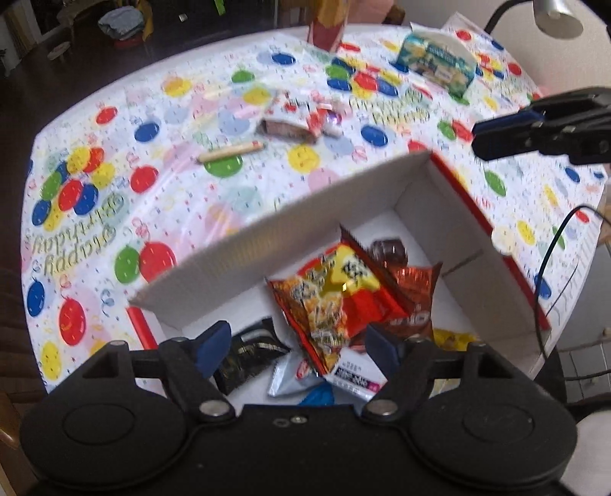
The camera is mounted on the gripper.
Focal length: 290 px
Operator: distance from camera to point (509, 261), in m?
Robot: 0.203 meters or so.
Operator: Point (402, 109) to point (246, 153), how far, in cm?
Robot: 27.5 centimeters
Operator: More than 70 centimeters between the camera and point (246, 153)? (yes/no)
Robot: no
